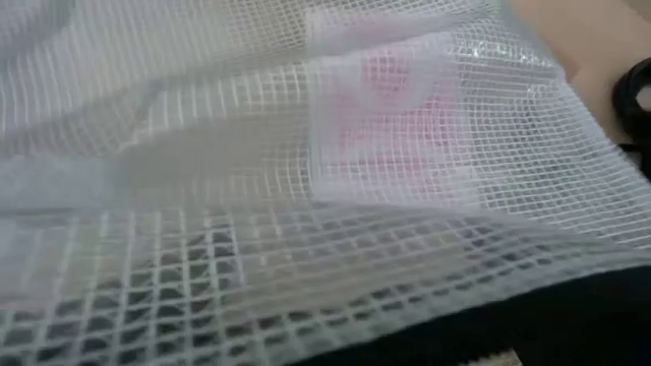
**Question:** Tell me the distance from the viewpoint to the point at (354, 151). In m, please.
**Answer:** 0.149 meters.

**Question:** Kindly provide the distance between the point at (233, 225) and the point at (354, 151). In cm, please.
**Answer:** 6.1 centimeters.

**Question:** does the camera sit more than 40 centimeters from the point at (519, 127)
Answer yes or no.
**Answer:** No.

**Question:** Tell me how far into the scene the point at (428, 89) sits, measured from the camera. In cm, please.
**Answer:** 15.9 centimeters.

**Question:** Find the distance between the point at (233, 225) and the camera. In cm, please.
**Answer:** 13.3 centimeters.

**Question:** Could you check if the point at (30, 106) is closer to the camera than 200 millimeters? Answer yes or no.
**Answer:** Yes.

